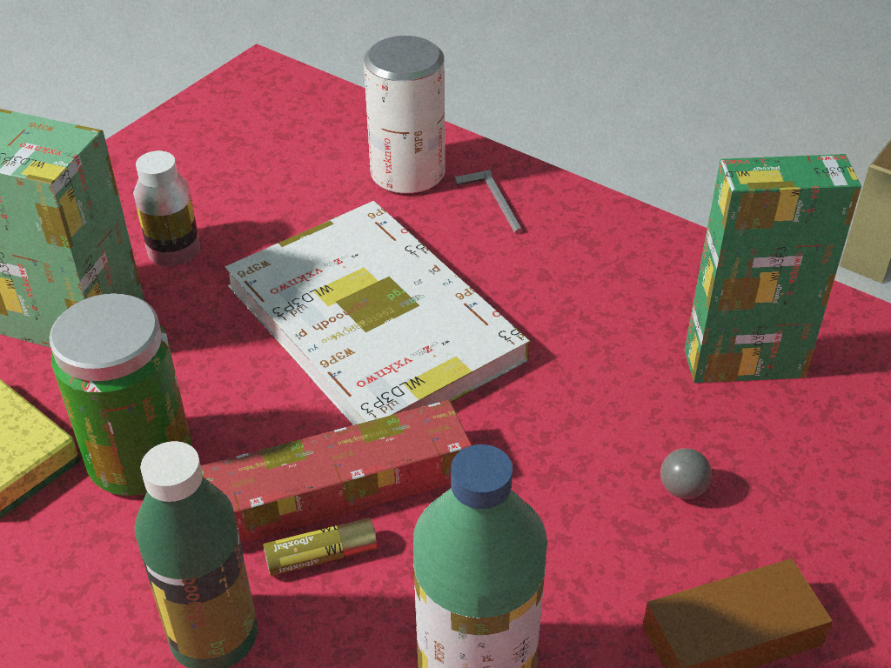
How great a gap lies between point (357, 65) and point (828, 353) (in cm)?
189.9

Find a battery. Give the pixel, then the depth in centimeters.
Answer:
[320, 546], 76.7 centimeters

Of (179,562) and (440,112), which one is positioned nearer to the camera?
(179,562)

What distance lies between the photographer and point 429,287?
0.938 meters

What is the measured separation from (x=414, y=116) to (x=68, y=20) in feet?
6.761

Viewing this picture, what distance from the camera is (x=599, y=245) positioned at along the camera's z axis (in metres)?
1.005

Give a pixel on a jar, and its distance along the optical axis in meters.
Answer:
(117, 386), 0.744 meters

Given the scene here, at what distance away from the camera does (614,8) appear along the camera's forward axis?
111.02 inches

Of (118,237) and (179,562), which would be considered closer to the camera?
(179,562)

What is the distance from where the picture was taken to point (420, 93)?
3.223 feet

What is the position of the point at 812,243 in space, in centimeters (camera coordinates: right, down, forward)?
(24.3, -6.0, 80.2)

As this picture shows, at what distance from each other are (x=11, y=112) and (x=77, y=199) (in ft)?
0.288

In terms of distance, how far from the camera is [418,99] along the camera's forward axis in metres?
0.985

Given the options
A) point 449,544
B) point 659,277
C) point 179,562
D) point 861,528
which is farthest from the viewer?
point 659,277

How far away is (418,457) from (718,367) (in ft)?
0.784

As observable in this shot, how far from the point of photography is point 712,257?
0.824 meters

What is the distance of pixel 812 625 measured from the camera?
71.5 cm

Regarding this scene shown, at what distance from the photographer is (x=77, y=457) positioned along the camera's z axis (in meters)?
0.837

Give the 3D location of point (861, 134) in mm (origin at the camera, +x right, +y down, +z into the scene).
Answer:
(843, -404, 2454)
